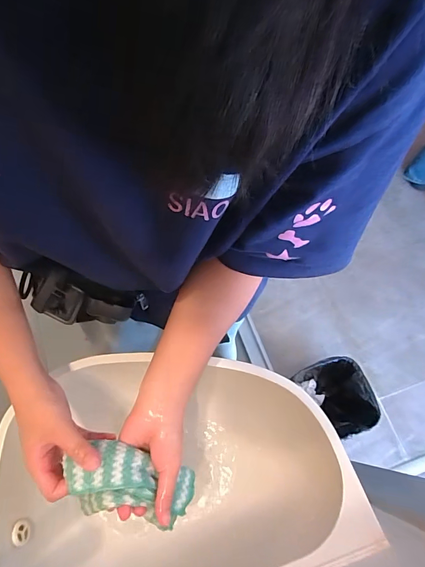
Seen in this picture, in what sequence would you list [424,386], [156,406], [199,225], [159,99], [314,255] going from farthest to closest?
[424,386], [156,406], [314,255], [199,225], [159,99]

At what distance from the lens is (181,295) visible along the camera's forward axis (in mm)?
370

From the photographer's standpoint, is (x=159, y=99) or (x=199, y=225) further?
(x=199, y=225)

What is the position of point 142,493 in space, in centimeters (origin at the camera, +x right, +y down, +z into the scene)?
(-6.9, 20.5, 33.6)

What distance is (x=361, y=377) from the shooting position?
1051mm

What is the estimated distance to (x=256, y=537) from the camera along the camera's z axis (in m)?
0.432

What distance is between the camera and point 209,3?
174 millimetres

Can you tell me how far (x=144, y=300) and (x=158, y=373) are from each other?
131 millimetres

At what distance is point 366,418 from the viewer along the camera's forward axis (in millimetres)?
1017

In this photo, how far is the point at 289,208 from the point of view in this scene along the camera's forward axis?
0.815 ft

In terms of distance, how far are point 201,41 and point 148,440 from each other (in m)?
0.336

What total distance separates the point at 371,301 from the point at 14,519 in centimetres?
136.6

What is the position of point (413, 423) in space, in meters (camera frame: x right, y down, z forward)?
(0.693, 0.484, 1.228)

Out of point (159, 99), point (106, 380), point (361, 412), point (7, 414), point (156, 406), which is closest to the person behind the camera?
point (159, 99)

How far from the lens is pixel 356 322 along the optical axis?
4.573 ft

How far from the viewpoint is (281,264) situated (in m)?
0.338

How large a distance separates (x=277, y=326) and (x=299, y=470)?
1019 mm

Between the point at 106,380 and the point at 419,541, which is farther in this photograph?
the point at 106,380

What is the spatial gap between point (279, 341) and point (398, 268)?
1.901 ft

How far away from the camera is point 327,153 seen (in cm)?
21.3

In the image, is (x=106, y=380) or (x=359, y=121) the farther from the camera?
(x=106, y=380)

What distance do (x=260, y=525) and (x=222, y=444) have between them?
0.118m

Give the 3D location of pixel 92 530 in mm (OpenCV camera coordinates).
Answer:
(-163, 337, 463)
